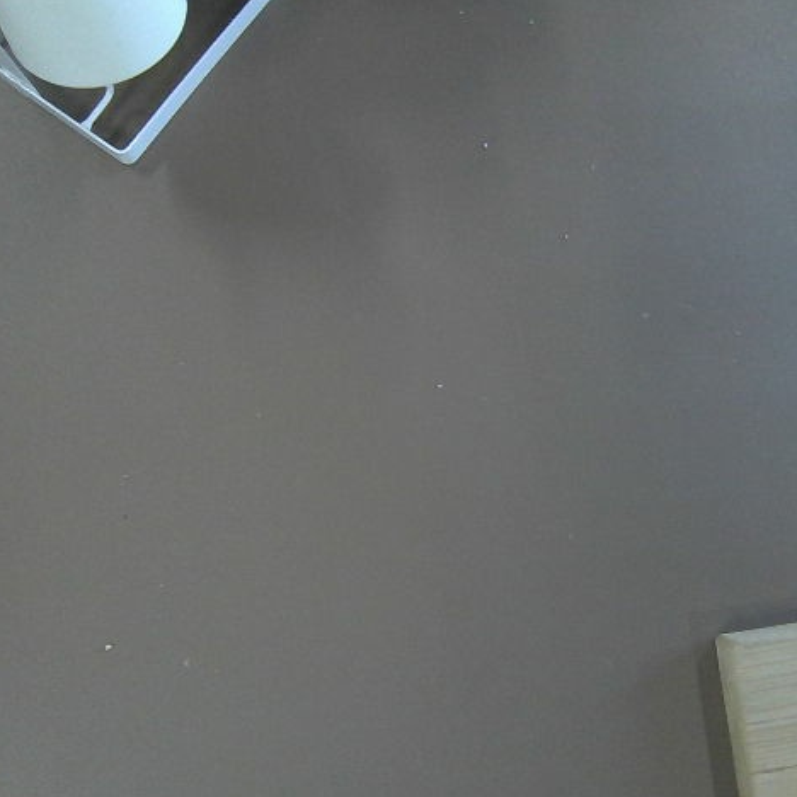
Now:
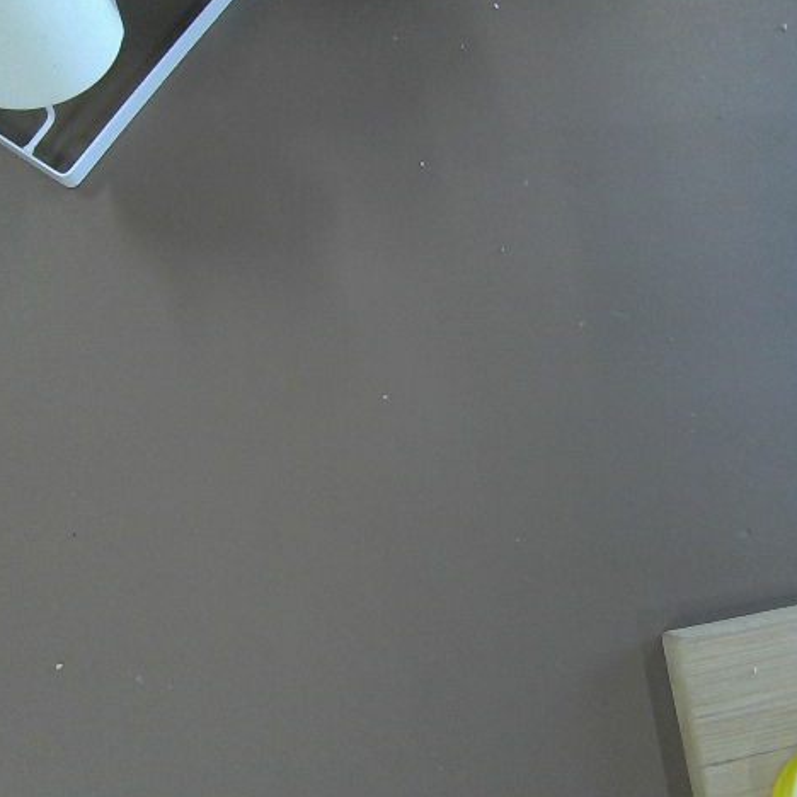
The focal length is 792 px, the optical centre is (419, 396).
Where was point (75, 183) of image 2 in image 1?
[132, 160]
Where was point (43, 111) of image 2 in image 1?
[103, 89]
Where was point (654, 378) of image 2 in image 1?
[719, 375]
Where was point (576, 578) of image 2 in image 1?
[630, 577]
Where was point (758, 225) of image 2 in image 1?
out of view
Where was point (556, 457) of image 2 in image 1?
[613, 453]
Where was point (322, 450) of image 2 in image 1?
[376, 439]
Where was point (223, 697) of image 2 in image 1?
[273, 683]
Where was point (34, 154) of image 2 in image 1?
[92, 129]
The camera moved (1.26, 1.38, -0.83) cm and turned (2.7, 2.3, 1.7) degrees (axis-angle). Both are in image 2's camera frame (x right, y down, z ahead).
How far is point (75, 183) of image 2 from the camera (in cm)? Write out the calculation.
In image 1: (132, 160)
Lens distortion: small
With the camera's turn undone = (132, 160) rotated by (-2.7, -2.3, -1.7) degrees = (93, 206)
Parallax in y = 206 - 183 = 23 px
Pixels from centre = 206 - 396 = -190 px
Depth = (focal length × move down - pixels from centre × move ahead) / parallax = (792 × 1.38 - (-190) × (-0.83)) / 23 = (1092.96 - 157.7) / 23 = 935.26 / 23 = 40.7 cm
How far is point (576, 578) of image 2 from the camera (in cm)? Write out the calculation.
In image 1: (630, 577)
Lens distortion: small
With the camera's turn undone = (630, 577) rotated by (-2.7, -2.3, -1.7) degrees = (604, 609)
Parallax in y = 609 - 578 = 31 px
Pixels from centre = 609 - 396 = 213 px
Depth = (focal length × move down - pixels from centre × move ahead) / parallax = (792 × 1.38 - 213 × (-0.83)) / 31 = (1092.96 - (-176.79)) / 31 = 1269.75 / 31 = 41.0 cm
